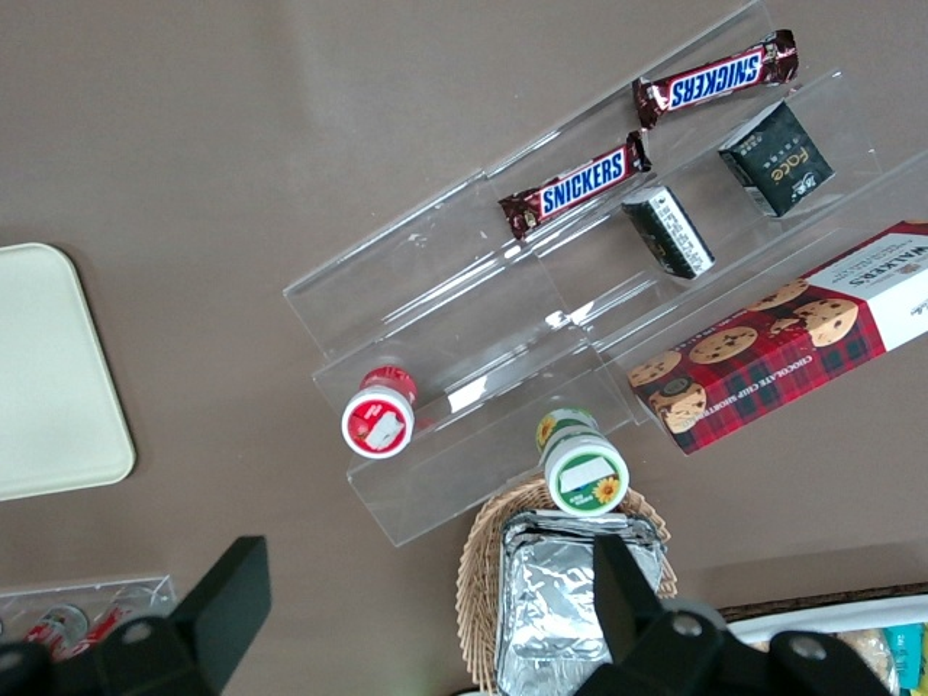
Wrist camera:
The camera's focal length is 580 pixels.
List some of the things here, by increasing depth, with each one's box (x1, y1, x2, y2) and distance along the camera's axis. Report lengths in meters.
- white bottle green lid: [542, 426, 629, 516], 0.353 m
- white bottle red lid: [341, 365, 416, 458], 0.412 m
- chocolate bar: [622, 187, 715, 280], 0.433 m
- red plaid cookie box: [628, 222, 928, 454], 0.435 m
- small black box: [719, 102, 834, 218], 0.440 m
- chocolate bar: [499, 132, 651, 241], 0.490 m
- clear plastic bin: [348, 348, 632, 545], 0.506 m
- clear plastic bin: [284, 0, 789, 360], 0.563 m
- silver foil package: [496, 510, 666, 696], 0.565 m
- clear plastic organizer: [284, 1, 880, 545], 0.579 m
- wicker basket: [457, 476, 677, 695], 0.618 m

